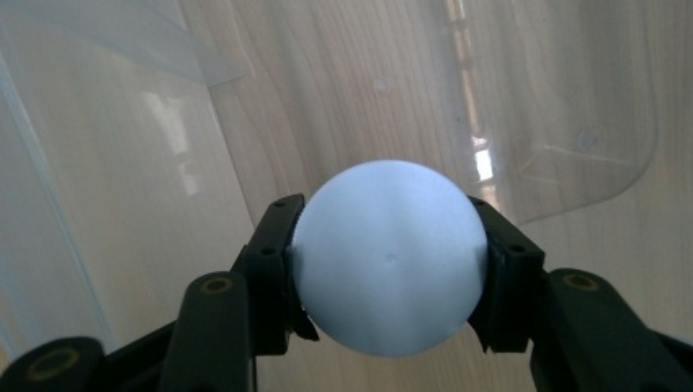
Q1. Distance of the plain white ball from the lens (cm)? Just the number.
A1. 7.6

Q2. Could you tell me whether the plain white ball would fit into a gap 2 cm wide?
A2. no

